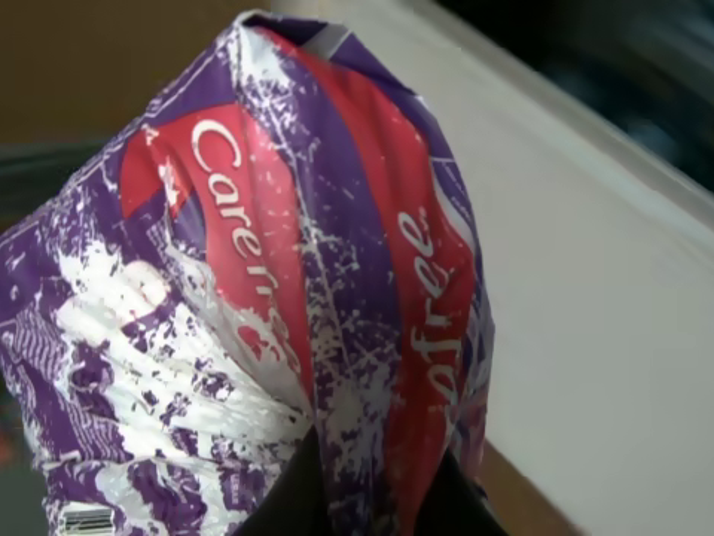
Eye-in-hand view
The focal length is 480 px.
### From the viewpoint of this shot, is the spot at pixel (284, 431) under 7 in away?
yes

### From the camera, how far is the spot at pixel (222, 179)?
The camera is 87 mm from the spot at pixel (222, 179).

